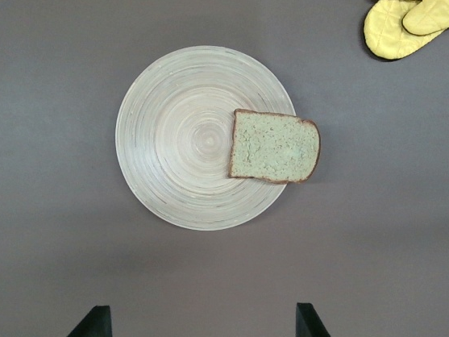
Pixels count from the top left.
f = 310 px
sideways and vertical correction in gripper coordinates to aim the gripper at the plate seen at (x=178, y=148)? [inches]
left 2.8 and up 4.1
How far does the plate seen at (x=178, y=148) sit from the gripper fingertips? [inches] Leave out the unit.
16.1
